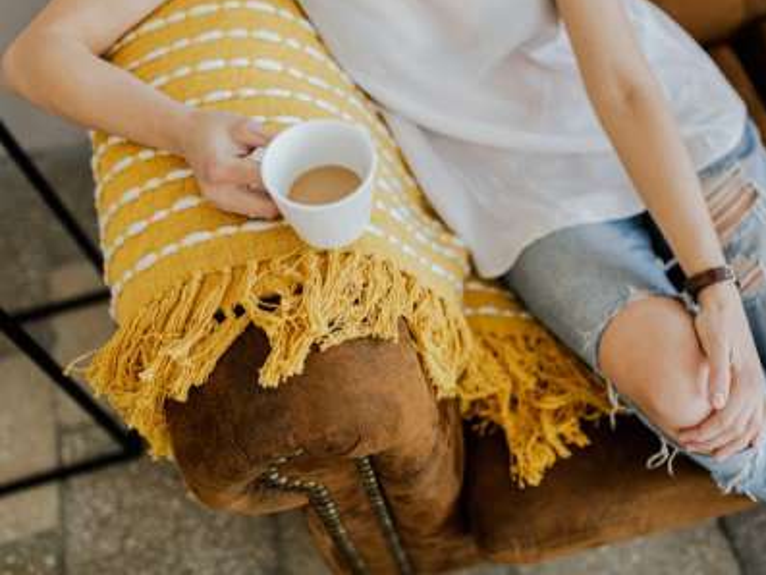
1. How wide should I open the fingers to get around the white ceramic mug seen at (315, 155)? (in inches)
3.4 inches
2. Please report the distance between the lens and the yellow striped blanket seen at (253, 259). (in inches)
44.7 inches
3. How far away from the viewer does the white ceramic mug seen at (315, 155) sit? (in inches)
43.2 inches
